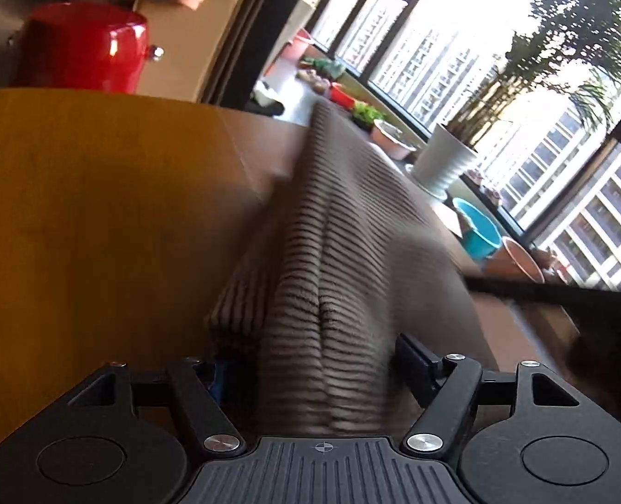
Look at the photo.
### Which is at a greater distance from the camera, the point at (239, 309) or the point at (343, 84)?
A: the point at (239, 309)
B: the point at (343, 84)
B

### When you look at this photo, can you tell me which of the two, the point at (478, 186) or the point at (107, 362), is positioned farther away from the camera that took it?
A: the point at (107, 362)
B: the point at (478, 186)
B

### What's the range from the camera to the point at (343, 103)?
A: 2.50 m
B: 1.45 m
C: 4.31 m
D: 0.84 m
A

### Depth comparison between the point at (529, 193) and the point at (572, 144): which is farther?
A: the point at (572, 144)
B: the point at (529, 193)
B

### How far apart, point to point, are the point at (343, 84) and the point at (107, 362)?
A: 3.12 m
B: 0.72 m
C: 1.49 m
A

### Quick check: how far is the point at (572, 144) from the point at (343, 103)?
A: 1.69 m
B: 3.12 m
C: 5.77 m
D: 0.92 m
A

